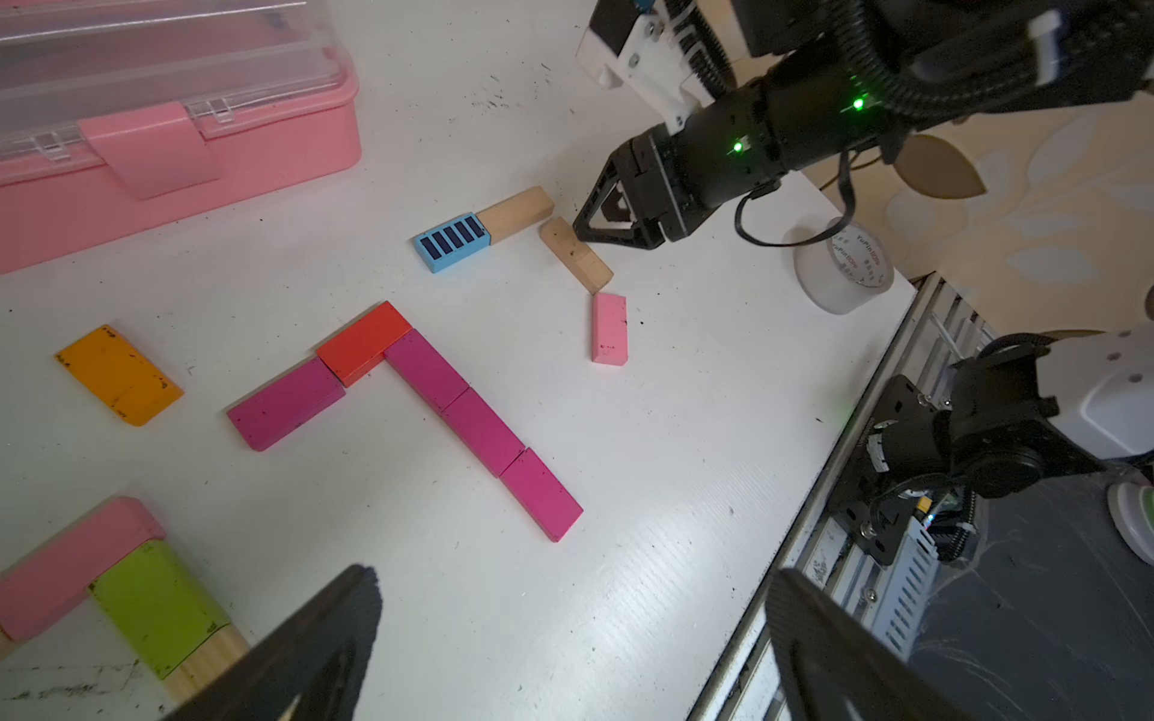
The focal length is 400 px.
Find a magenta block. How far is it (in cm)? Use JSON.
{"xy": [284, 403], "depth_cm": 26.1}
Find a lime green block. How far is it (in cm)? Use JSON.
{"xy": [156, 606], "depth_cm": 20.9}
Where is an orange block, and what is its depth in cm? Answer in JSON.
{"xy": [119, 374], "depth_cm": 24.0}
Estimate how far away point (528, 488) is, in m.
0.285
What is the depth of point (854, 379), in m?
0.433
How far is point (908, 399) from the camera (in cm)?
43.2
